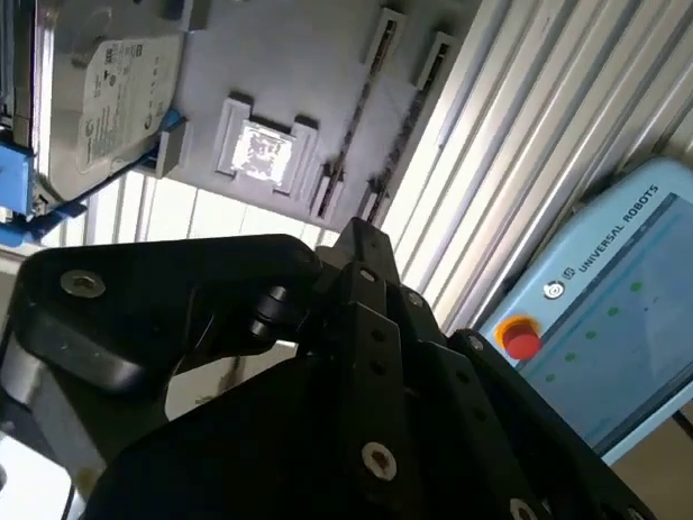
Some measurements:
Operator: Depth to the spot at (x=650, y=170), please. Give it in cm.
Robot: 31.5 centimetres
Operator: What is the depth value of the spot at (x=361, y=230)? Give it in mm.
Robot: 149 millimetres
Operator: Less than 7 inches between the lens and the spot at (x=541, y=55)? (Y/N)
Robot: N
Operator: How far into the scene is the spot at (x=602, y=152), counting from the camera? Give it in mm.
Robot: 339 millimetres
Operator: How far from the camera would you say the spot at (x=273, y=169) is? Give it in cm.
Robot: 31.7 centimetres
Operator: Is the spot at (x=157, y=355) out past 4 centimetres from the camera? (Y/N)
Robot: Y
